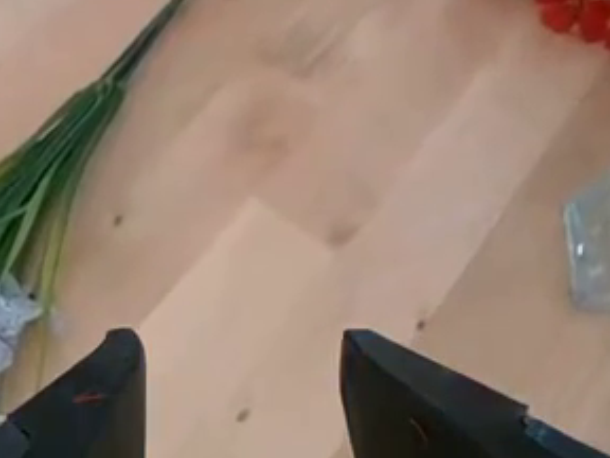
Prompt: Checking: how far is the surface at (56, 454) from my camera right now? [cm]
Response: approx. 6.3 cm

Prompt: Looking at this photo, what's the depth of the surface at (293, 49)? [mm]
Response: approx. 357 mm

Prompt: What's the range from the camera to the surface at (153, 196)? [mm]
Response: approx. 312 mm

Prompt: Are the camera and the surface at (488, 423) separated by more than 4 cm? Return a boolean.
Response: true

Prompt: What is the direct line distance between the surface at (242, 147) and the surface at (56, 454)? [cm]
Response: approx. 27.3 cm

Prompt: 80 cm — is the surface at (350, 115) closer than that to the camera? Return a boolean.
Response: true

